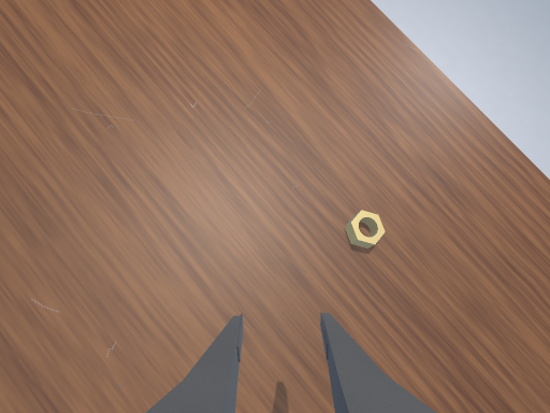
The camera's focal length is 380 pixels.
Q: am i right that the spot at pixel column 342, row 20 is further from camera than the spot at pixel column 23, row 107
A: Yes
Q: Estimate the true distance between the spot at pixel column 301, row 177 and the nut @ column 371, row 224.
A: Approx. 5.2 cm
Q: the spot at pixel column 299, row 59 or the nut @ column 371, row 224 nearer to camera
A: The nut @ column 371, row 224
Q: What depth does the camera see the spot at pixel column 522, row 304 at?
A: Approx. 24.3 cm
Q: Distance of the spot at pixel column 225, row 83 from the lens?
A: Approx. 25.0 cm
